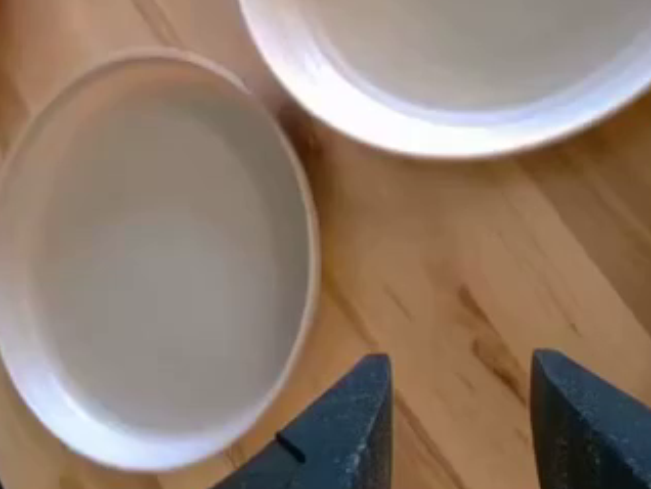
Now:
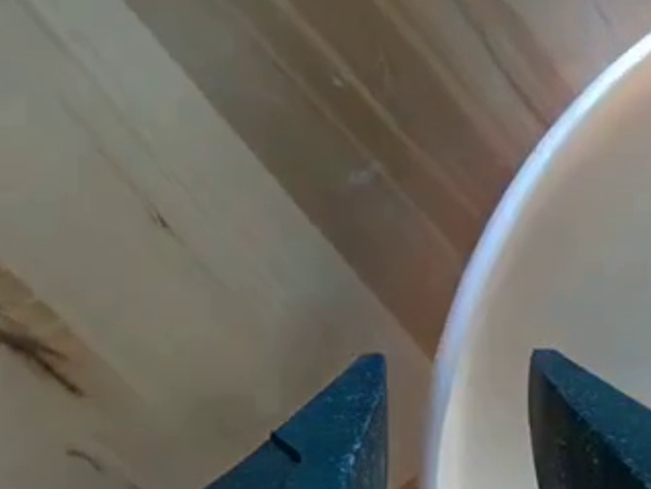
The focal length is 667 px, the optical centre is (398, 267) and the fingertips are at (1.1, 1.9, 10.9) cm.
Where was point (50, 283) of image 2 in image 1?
[521, 352]
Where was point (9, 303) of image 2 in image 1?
[503, 359]
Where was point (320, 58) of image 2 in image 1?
out of view
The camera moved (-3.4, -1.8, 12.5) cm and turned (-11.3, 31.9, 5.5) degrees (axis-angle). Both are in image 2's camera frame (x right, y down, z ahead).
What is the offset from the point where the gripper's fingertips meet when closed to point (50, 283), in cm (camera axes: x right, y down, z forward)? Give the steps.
In image 1: (521, 352)
Lens distortion: small
With the camera's turn undone = (521, 352) rotated by (11.3, -31.9, -5.5) degrees = (137, 224)
Parallax in x = 137 − 50 = 87 px
Pixels from centre = 137 − 398 = -261 px
Depth = (focal length × move right − pixels from centre × move ahead) ÷ parallax = (667 × (-3.4) − (-261) × 12.5) ÷ 87 = (-2267.8 − (-3262.5)) ÷ 87 = 994.7 ÷ 87 = 11.4 cm
Right of the camera = (x − centre x) × depth ÷ focal length = (50 − 398) × 11.4 ÷ 667 = -5.9 cm
Down from the camera = (y − centre y) × depth ÷ focal length = (283 − 267) × 11.4 ÷ 667 = 0.3 cm
From the fingertips = (right, down, depth) − fingertips = (-5.9, 0.3, 11.4) − (1.1, 1.9, 10.9) = (-7.0, -1.6, 0.5) cm
If I closed now, would that point be between the fingertips? no
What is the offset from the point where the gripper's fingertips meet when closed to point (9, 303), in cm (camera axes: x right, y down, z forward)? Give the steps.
In image 1: (503, 359)
Lens distortion: small
With the camera's turn undone = (503, 359) rotated by (11.3, -31.9, -5.5) degrees = (118, 233)
Parallax in x = 118 − 9 = 109 px
Pixels from centre = 118 − 398 = -280 px
Depth = (focal length × move right − pixels from centre × move ahead) ÷ parallax = (667 × (-3.4) − (-280) × 12.5) ÷ 109 = (-2267.8 − (-3500)) ÷ 109 = 1232.2 ÷ 109 = 11.3 cm
Right of the camera = (x − centre x) × depth ÷ focal length = (9 − 398) × 11.3 ÷ 667 = -6.6 cm
Down from the camera = (y − centre y) × depth ÷ focal length = (303 − 267) × 11.3 ÷ 667 = 0.6 cm
From the fingertips = (right, down, depth) − fingertips = (-6.6, 0.6, 11.3) − (1.1, 1.9, 10.9) = (-7.7, -1.3, 0.4) cm
If I closed now, would that point be between the fingertips? no
